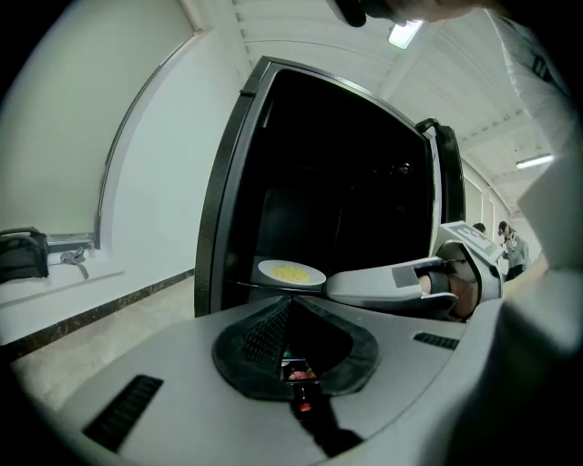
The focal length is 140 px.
Operator: Which sits in front relative to the camera, point <184, 238> or the dark fridge located at <227, 181>?
Robot: dark fridge located at <227, 181>
Operator: Point <225, 117> — depth in cm? Digits only.
Robot: 126.0
Operator: Which of the two, point <386, 277> or point <297, 217>, is further from the camera?
Robot: point <297, 217>
Operator: Could you tell me how far apart point <225, 117> and the dark fridge located at <227, 181> really are in cm? Digits only.
Robot: 184.7
Operator: How far does point <179, 269> lie from the point of view of this shot in cm? Digits only.
Robot: 114.7
Operator: Please tell me whether point <310, 272> or point <177, 136> is farther from the camera.
Robot: point <177, 136>
